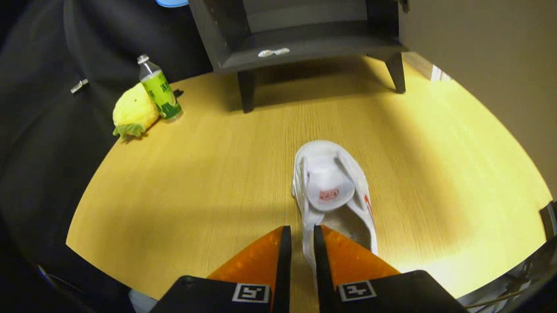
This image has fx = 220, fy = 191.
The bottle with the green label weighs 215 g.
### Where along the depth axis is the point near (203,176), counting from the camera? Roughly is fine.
13 inches

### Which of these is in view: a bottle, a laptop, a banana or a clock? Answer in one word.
Bottle

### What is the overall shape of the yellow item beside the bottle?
Rounded, roughly oval

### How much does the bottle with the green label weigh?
The bottle with the green label weighs 215 g.

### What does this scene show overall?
A gripper with orange and black fingers reaches over a light wooden tabletop toward a white shoe-like object. A dark piece of furniture on legs stands at the back, and a green-labelled bottle and a yellow item lie off to the left. Dark fabric hangs along the left side.

